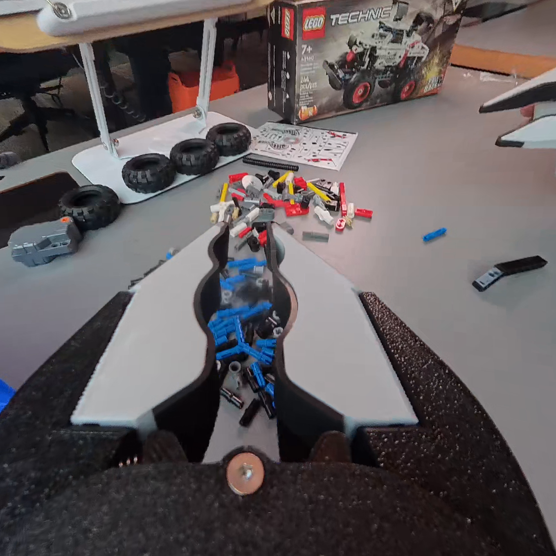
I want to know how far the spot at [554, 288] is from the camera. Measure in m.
That's 0.262 m.
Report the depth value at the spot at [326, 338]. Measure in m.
About 0.083 m.
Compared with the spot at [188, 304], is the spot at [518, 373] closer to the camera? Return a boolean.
False
